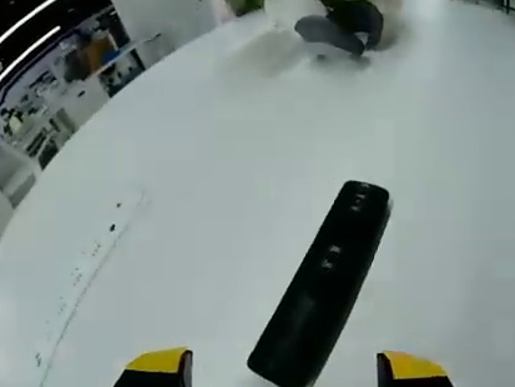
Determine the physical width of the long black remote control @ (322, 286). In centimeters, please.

4.3

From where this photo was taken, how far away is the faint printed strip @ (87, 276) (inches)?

9.0

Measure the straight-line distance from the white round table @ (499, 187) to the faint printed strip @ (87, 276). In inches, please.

16.8

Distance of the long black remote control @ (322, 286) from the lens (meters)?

0.161

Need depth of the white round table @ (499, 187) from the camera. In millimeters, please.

177

